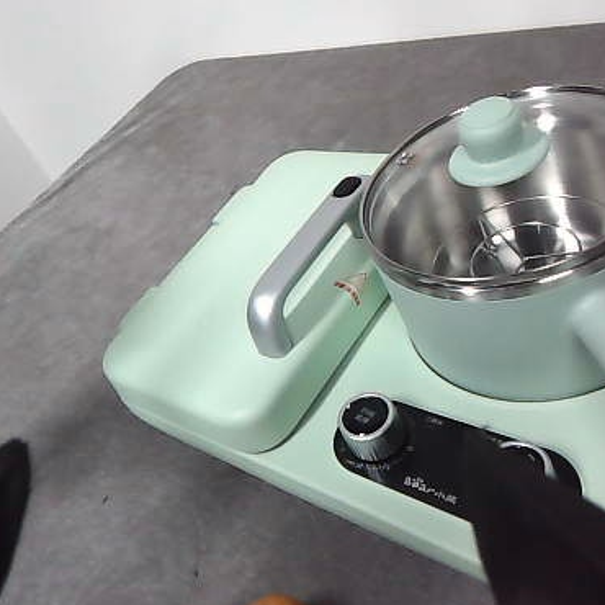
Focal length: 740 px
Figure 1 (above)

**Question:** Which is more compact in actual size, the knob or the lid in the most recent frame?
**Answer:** knob

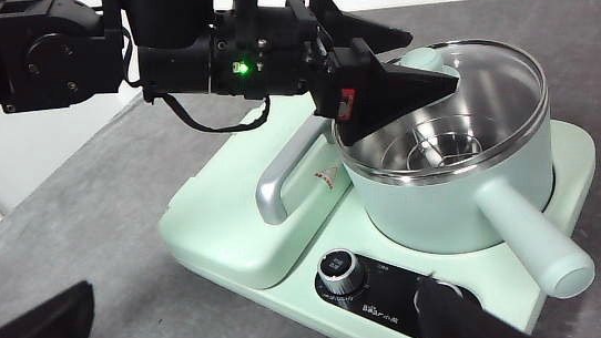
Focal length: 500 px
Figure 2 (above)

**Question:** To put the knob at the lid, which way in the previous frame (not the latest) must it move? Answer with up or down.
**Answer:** up

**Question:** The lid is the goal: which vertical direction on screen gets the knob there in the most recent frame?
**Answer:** up

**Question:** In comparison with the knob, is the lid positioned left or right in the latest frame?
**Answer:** right

